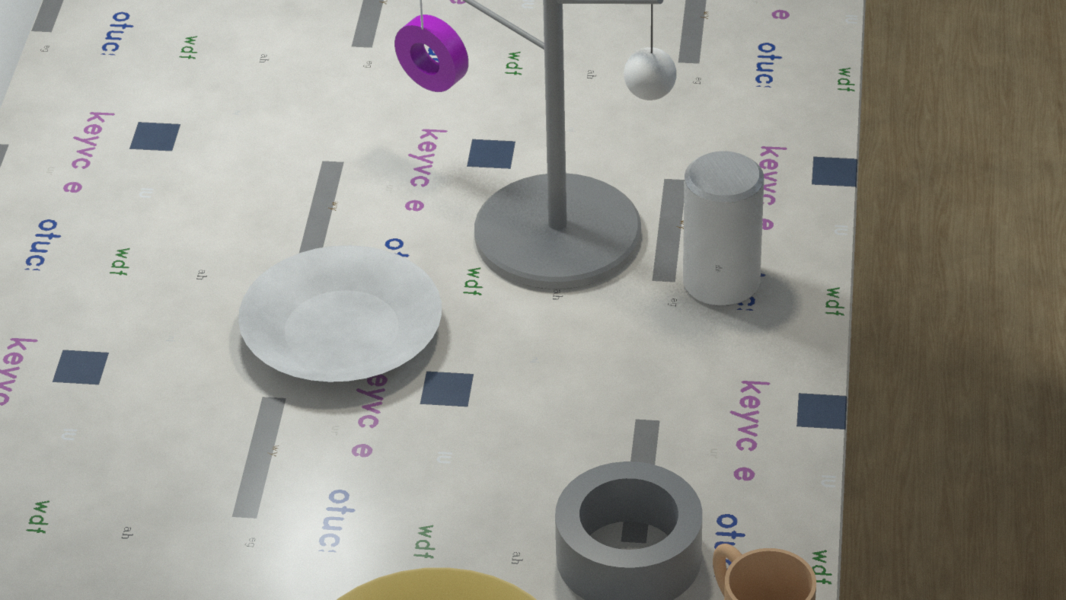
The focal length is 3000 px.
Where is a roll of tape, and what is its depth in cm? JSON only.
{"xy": [628, 502], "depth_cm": 234.4}
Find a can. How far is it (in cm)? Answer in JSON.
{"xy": [722, 228], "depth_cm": 248.1}
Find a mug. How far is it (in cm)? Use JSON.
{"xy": [763, 575], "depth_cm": 223.9}
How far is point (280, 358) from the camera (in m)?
2.488
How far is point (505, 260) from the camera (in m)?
2.572
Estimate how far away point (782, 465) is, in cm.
240.0
